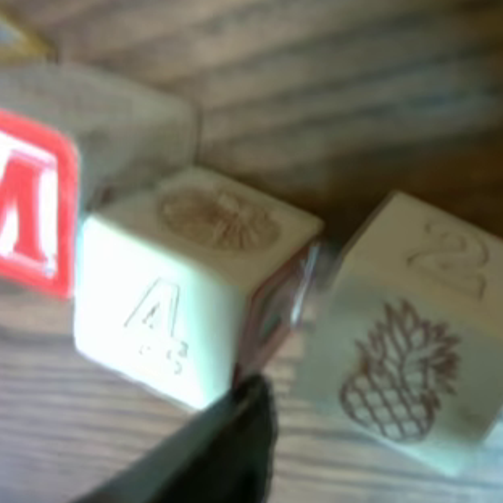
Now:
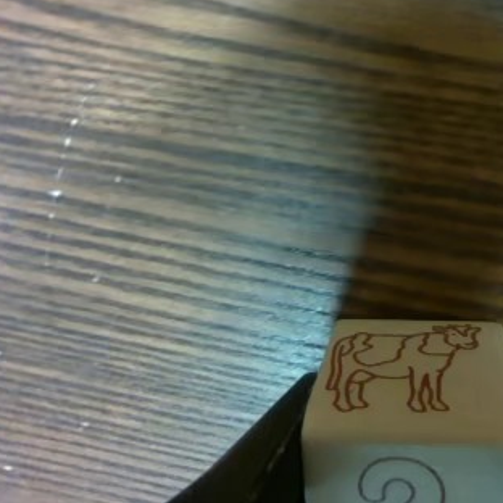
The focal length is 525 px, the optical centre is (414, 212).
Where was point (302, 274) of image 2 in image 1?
out of view
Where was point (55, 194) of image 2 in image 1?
out of view
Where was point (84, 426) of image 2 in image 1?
out of view
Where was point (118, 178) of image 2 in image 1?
out of view
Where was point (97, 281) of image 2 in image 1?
out of view
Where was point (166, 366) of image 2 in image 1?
out of view
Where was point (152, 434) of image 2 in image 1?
out of view
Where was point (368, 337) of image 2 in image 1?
out of view
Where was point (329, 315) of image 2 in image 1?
out of view
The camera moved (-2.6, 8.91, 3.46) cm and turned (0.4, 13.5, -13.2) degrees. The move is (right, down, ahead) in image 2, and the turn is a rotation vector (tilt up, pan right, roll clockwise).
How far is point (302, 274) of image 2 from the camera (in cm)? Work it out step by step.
Same point in image 1: out of view, so can't triangulate
Estimated depth ≈ 9.8 cm
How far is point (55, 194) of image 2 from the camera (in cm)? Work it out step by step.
Same point in image 1: out of view, so can't triangulate
Estimated depth ≈ 9.8 cm
